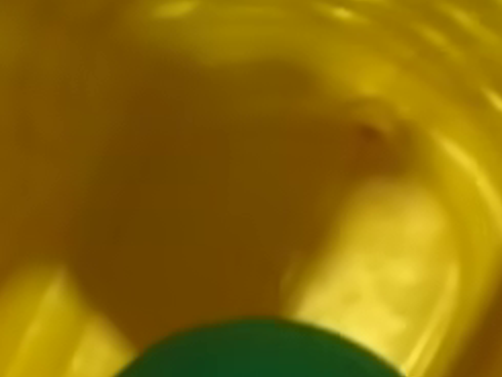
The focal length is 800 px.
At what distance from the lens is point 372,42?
8.05 inches

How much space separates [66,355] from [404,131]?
4.63 inches

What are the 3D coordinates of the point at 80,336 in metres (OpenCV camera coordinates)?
(-0.050, 0.043, 0.225)

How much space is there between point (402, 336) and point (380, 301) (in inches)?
0.51

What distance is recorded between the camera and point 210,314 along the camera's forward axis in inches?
8.94

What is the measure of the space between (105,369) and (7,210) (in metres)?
0.058

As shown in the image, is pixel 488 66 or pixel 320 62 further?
pixel 320 62

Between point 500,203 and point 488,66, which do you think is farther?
point 500,203

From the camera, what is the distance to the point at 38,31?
0.174 metres

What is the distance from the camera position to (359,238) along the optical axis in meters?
0.227

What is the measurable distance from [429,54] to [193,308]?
0.097 meters

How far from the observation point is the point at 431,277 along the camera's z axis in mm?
228

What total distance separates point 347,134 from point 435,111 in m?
0.026

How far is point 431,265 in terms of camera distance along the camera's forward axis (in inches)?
8.98

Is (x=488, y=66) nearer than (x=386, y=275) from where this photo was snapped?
Yes

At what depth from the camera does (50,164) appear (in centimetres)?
20.7

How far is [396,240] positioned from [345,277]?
0.060 ft

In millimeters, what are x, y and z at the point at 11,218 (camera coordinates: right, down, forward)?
(-64, 8, 206)

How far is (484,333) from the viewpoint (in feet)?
0.736

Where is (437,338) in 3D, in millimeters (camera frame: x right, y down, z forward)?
(55, 44, 228)

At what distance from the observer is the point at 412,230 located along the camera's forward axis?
0.746ft
